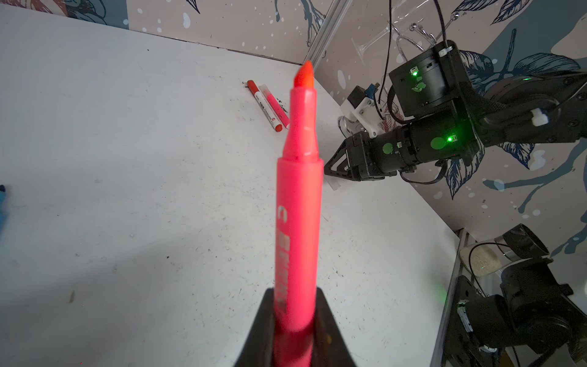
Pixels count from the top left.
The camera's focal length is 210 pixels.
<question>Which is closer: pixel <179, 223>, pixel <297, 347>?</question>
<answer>Pixel <297, 347></answer>
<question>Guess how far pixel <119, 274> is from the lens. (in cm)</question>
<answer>18.3cm</answer>
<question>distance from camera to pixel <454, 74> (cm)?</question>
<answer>23.1cm</answer>
